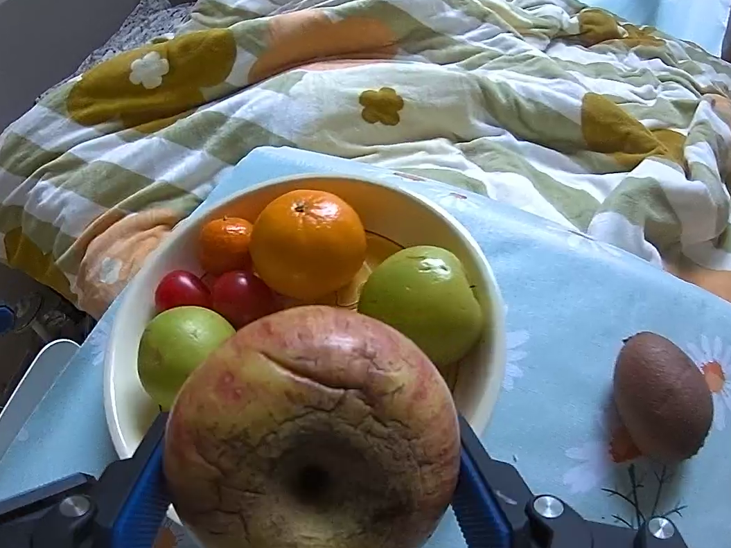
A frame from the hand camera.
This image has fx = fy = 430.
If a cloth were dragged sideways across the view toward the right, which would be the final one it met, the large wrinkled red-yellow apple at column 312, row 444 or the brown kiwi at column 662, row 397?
the brown kiwi
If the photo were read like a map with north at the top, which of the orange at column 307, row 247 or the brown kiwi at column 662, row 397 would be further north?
the orange
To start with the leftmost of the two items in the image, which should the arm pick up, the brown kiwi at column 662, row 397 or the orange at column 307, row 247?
the orange
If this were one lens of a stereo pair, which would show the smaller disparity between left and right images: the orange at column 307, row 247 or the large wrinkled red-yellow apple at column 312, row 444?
the orange
